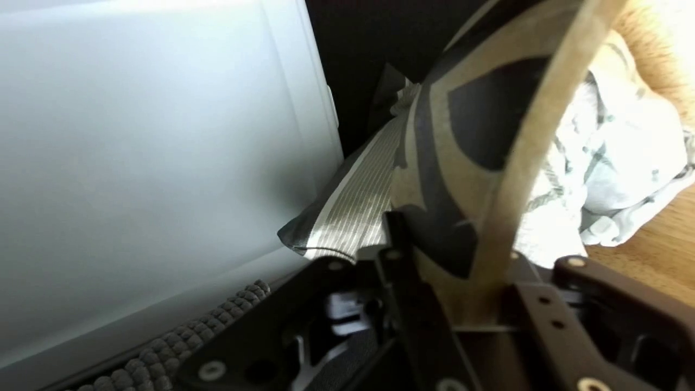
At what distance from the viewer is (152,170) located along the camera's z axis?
1.461ft

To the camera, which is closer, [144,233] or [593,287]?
[593,287]

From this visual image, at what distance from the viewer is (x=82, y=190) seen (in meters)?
0.42

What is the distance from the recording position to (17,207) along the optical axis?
39.4 cm

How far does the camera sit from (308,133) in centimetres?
52.8

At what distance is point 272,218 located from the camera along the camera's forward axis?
0.52 meters

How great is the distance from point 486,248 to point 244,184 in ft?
1.40

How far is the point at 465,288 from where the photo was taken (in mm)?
111

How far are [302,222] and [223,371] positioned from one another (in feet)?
1.23

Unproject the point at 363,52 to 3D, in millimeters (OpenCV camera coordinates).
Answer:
(22, -239, 660)

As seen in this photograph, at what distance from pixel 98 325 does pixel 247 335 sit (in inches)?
17.80

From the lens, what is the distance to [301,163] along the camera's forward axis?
528 mm

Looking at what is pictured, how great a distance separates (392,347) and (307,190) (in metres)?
0.46

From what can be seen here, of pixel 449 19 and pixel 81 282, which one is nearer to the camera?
pixel 81 282

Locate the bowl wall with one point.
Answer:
(472, 142)

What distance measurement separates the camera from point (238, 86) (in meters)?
0.47

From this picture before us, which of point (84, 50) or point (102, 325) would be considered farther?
point (102, 325)

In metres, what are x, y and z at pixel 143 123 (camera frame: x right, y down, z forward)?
(-0.225, -0.080, 0.433)
